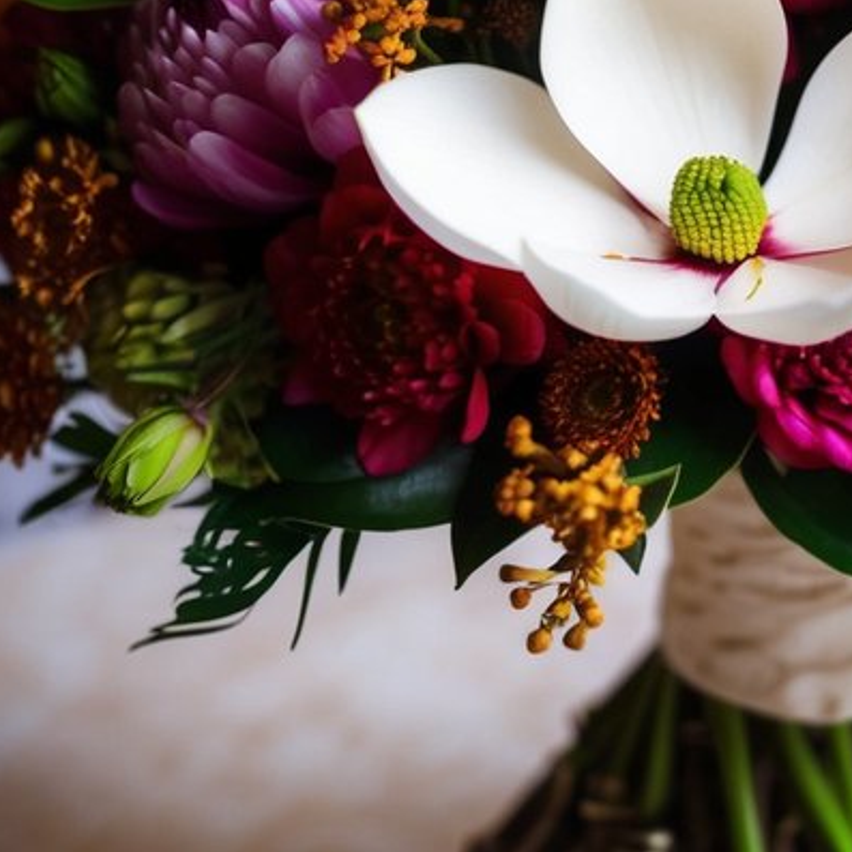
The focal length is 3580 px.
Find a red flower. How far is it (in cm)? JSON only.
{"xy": [393, 322], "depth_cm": 60.5}
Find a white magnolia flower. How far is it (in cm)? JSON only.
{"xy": [702, 140], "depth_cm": 62.9}
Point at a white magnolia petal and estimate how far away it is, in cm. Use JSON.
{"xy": [664, 41], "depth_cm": 62.2}
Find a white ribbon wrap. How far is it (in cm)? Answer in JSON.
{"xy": [792, 621], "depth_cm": 72.3}
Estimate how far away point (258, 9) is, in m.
0.618
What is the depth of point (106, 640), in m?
0.932
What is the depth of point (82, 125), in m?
0.662
